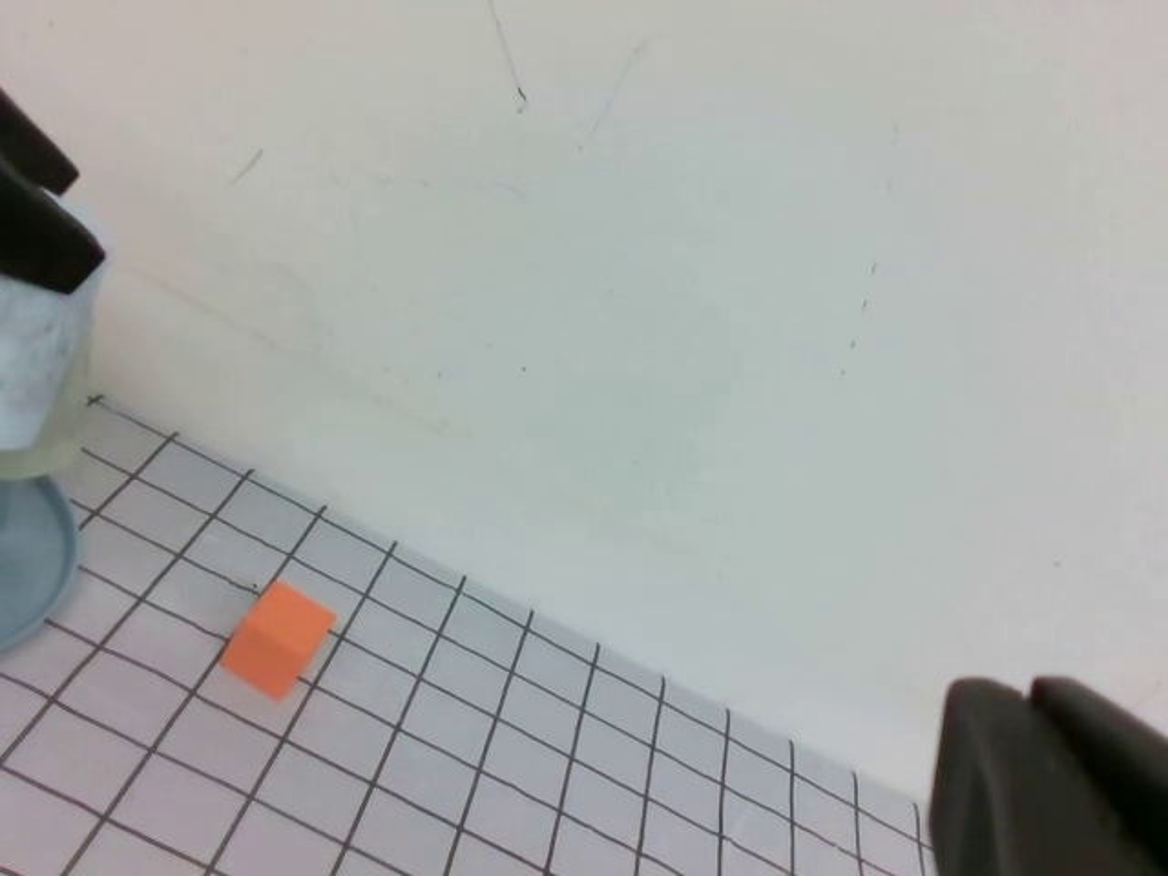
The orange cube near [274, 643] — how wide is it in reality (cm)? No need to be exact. 3 cm.
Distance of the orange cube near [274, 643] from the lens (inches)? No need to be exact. 18 in.
